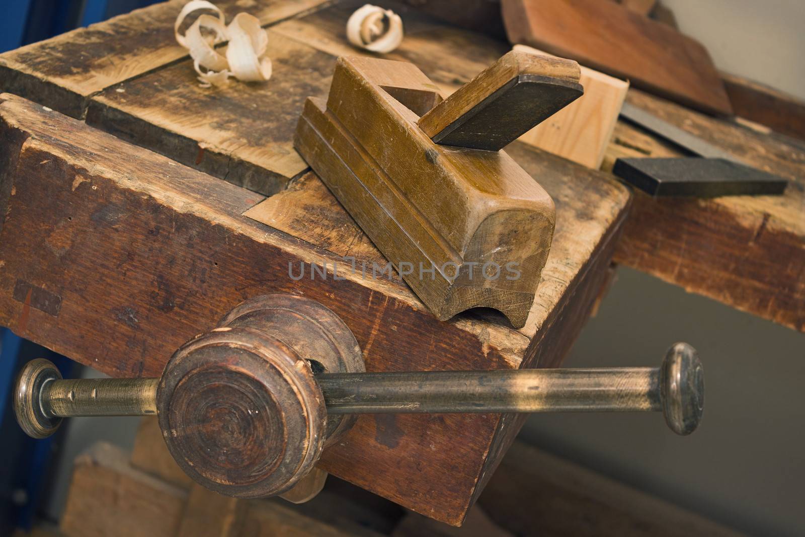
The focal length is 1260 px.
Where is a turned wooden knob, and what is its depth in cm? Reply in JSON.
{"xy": [254, 396], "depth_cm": 72.9}
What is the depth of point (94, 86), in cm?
95.0
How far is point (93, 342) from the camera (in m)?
0.886
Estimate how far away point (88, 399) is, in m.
0.792
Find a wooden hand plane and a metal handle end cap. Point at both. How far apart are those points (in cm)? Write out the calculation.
Wooden hand plane: at (444, 174), depth ≈ 78.4 cm
Metal handle end cap: at (682, 389), depth ≈ 67.0 cm
Gap in the image plane ≈ 17.4 cm
Depth gap = 78.4 − 67.0 = 11.4 cm
Distance = √(gap in the image plane² + depth gap²) = √(17.4² + 11.4²) = 20.8 cm
